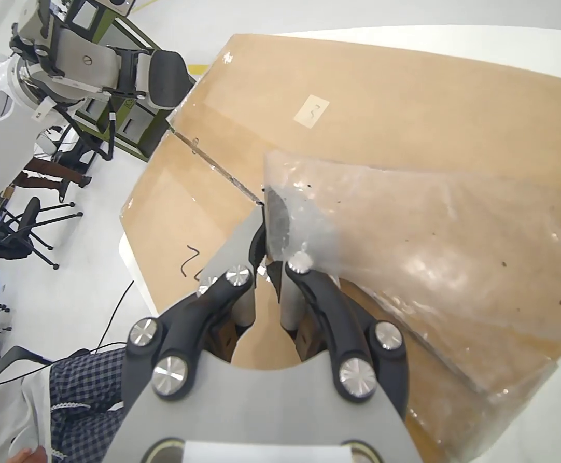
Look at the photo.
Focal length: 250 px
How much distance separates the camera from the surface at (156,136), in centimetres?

roughly 163.1 centimetres

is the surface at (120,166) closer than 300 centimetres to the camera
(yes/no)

yes

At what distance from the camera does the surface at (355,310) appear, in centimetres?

roughly 8.4 centimetres

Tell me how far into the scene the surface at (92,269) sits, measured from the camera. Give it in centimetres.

roughly 198.3 centimetres

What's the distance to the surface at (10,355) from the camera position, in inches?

roughly 31.1 inches

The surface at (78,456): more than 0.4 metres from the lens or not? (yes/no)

yes

